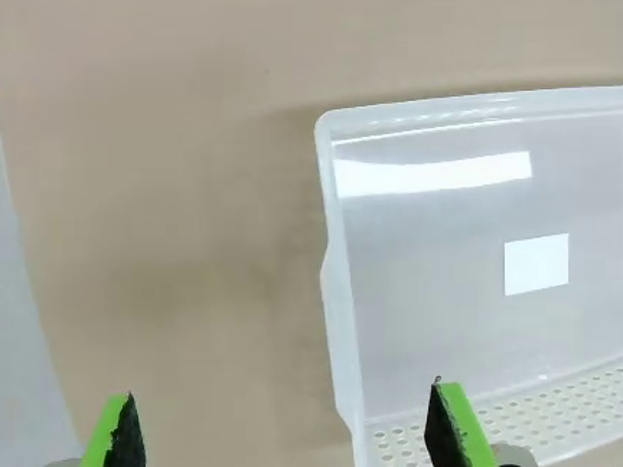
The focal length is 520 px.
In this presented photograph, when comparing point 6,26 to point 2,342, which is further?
point 2,342

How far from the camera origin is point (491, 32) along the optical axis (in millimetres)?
294

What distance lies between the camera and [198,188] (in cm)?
29.5

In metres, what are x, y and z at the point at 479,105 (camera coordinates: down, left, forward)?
(-0.062, -0.082, 0.240)

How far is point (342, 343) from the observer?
0.801ft

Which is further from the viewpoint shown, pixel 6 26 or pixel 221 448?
pixel 221 448

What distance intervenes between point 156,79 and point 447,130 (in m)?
0.173

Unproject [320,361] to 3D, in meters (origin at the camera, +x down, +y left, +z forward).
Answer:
(0.080, -0.006, 0.322)

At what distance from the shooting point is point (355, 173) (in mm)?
302

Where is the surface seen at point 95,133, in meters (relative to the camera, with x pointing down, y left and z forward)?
(-0.059, 0.125, 0.283)

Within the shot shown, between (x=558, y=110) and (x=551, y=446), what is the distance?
21.1 centimetres

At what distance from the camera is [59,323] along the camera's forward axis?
30.2 centimetres

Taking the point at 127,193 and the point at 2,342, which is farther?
the point at 2,342

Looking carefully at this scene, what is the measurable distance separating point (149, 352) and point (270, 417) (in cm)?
8.9

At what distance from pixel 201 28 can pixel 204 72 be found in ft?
0.087

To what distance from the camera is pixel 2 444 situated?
0.377 m

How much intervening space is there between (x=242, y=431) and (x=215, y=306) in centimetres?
9.0

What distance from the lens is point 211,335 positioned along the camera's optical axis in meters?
0.312

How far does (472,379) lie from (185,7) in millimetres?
298

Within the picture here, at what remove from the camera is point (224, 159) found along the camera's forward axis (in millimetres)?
293

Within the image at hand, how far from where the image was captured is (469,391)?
33.8cm
